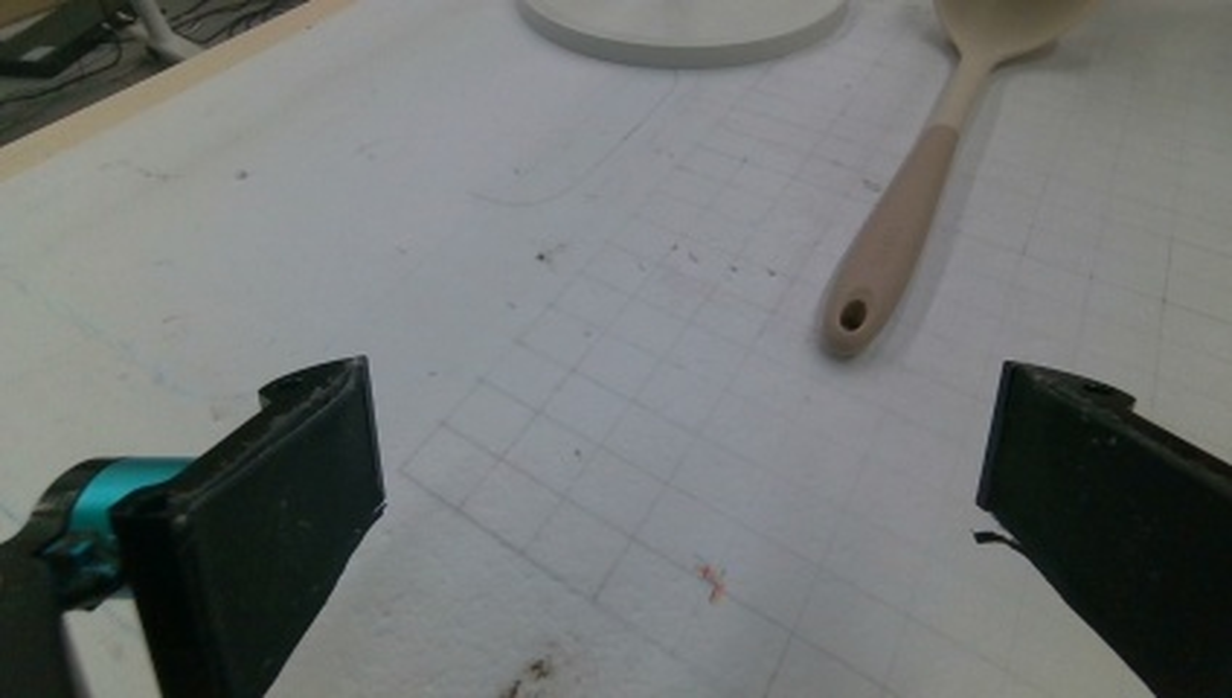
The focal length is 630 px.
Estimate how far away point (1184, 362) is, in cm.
21.2
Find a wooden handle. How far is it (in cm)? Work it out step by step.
Position in the image: (876, 269)
Opposite edges: (864, 224), (920, 255)
Apparent size = √((920 - 864)² + (255 - 224)²) = 64 px
Real size ≈ 2.3 cm
Depth = focal length × real size / apparent size = 630 × 2.3 / 64 = 22.6 cm
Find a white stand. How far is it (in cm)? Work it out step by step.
Position in the image: (643, 33)
Opposite edges: (541, 33), (826, 33)
Apparent size = 826 - 541 = 285 px
Real size ≈ 16.2 cm
Depth = focal length × real size / apparent size = 630 × 16.2 / 285 = 35.8 cm
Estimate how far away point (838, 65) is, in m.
0.341
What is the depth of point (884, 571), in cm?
17.0
